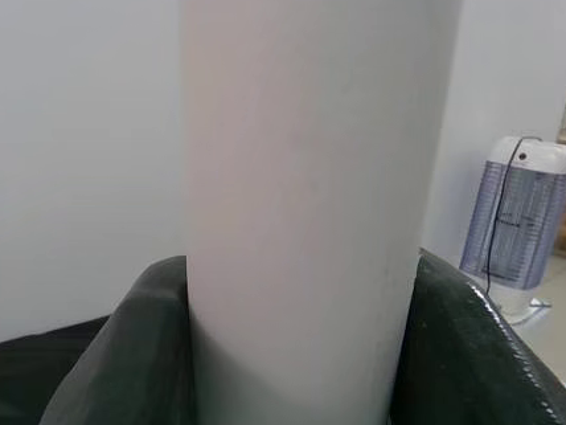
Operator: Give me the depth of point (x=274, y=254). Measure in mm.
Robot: Depth: 64 mm.
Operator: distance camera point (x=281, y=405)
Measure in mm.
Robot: It's 70 mm away.
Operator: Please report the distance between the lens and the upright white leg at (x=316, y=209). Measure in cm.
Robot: 6.2 cm.
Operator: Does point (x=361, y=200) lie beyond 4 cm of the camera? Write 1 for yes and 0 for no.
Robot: 1
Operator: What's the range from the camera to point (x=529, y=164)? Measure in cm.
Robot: Somewhere near 102.7 cm.
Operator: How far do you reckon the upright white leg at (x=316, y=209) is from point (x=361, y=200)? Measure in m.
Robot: Best guess: 0.005 m.
